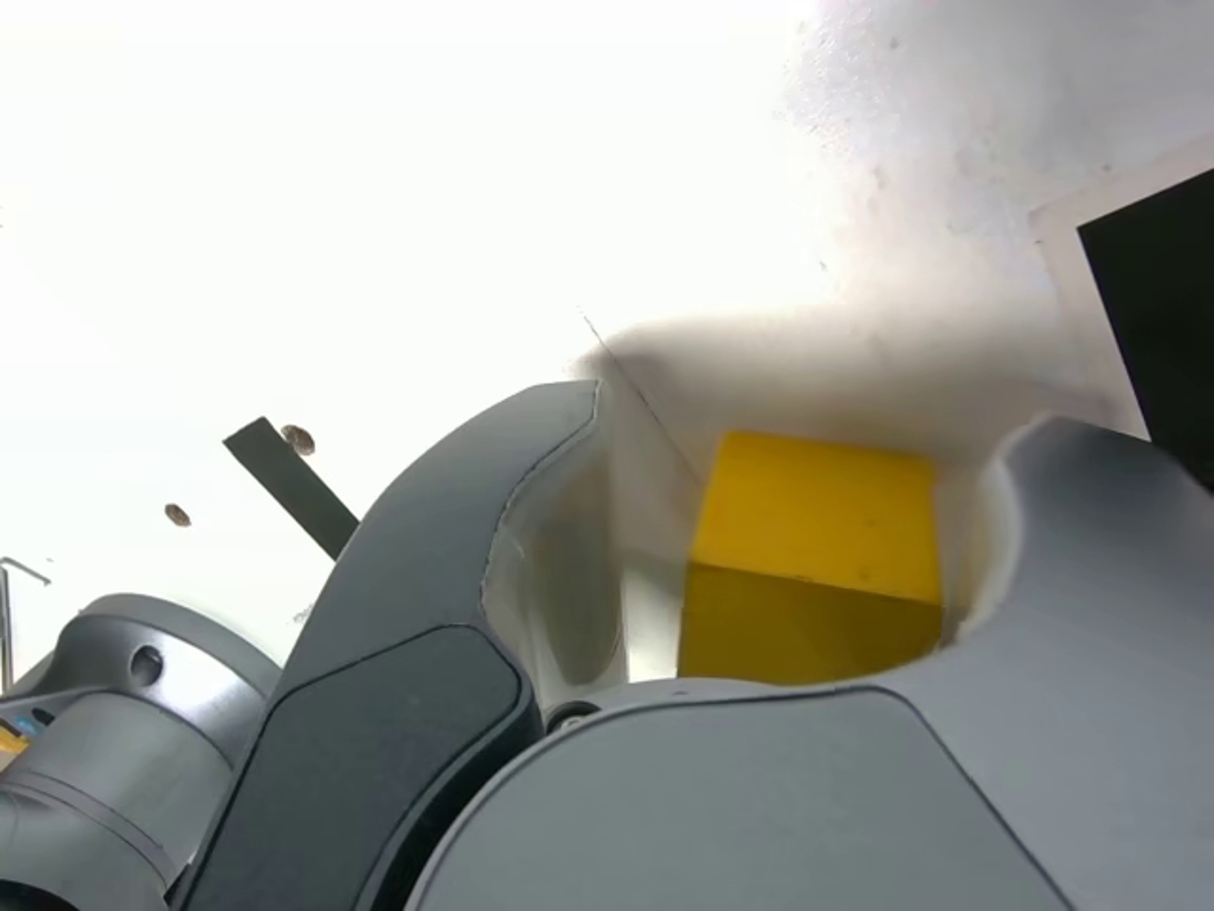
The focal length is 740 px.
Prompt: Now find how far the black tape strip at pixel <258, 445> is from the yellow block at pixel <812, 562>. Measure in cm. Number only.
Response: 15

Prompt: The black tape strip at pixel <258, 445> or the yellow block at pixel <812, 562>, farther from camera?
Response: black tape strip

